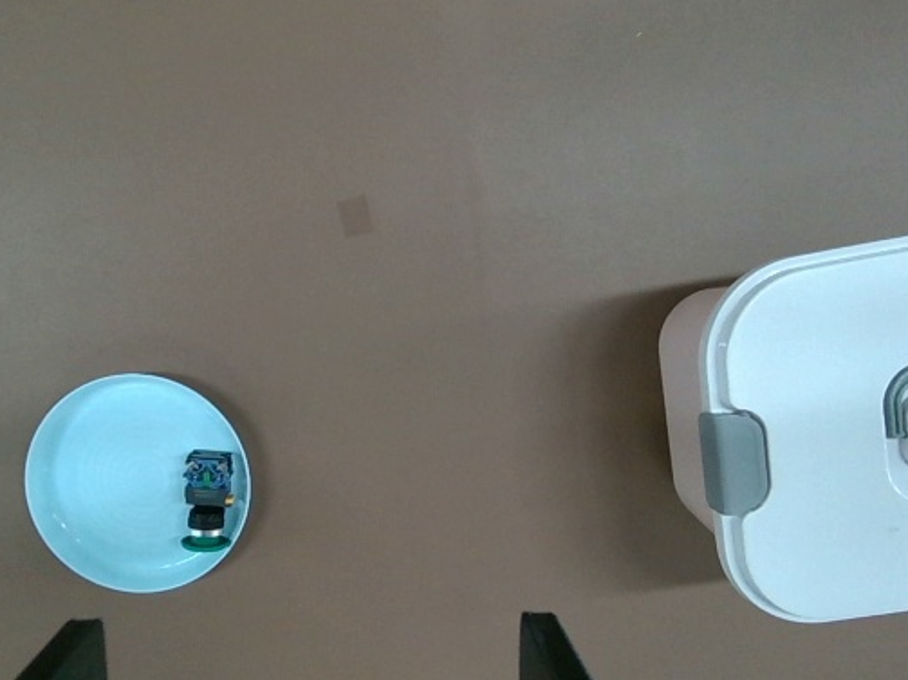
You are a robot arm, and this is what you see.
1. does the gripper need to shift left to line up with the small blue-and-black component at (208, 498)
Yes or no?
yes
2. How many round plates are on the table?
There is one round plate on the table.
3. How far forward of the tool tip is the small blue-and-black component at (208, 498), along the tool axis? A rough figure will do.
approx. 386 millimeters
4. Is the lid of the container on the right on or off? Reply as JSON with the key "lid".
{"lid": "on"}
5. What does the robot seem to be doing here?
It may be about to pick up or have just put down a small object on the left, though the gripper isn't holding anything in view.
